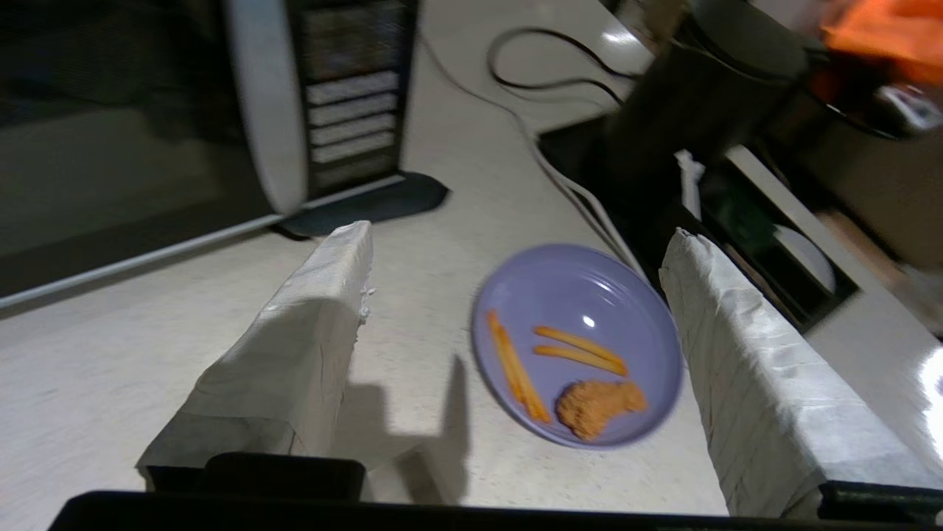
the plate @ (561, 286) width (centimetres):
18.9
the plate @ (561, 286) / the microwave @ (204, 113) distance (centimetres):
32.0
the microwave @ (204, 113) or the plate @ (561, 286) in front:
microwave
